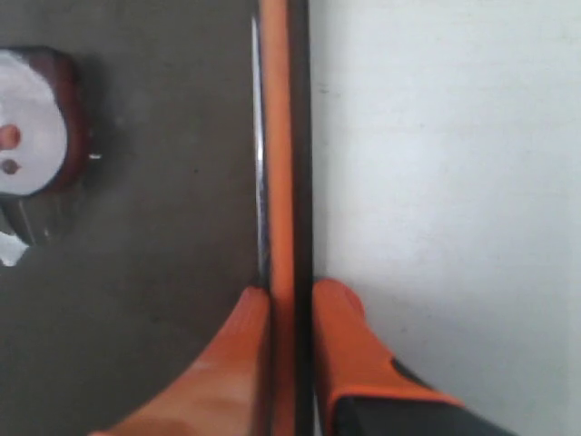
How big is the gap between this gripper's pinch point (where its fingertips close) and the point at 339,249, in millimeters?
23

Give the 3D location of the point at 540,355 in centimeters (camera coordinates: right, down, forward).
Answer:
(6.7, 4.2, 12.0)

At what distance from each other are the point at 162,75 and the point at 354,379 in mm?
86

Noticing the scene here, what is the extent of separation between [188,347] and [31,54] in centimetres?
8.5

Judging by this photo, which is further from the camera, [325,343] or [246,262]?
[246,262]

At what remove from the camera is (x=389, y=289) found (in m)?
0.12

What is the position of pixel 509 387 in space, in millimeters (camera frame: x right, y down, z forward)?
(59, 50, 121)

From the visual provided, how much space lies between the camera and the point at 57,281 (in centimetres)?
12.3

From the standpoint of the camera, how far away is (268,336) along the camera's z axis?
0.10 metres

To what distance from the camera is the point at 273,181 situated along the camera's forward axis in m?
0.11

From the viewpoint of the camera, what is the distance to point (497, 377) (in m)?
0.12

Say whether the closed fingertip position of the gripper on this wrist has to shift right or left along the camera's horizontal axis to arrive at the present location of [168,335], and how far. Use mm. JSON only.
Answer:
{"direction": "left", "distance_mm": 34}

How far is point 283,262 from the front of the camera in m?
0.11

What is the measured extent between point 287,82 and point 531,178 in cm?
6.8

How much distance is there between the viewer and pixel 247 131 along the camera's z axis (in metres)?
0.12

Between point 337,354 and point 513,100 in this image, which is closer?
point 337,354

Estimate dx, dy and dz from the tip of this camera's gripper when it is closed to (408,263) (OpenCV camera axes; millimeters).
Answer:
(31, -16, 1)

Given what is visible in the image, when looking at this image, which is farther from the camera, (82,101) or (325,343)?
(82,101)

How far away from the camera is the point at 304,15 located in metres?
0.11

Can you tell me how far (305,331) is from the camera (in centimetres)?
11.3

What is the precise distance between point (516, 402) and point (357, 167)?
76mm

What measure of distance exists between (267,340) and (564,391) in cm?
8.4

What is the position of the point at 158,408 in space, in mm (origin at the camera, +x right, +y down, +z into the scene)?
(-19, 31, 67)

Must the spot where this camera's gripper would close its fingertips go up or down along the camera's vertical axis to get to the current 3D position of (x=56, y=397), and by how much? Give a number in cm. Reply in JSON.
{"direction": "down", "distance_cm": 2.2}

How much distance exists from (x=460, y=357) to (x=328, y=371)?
0.05 meters
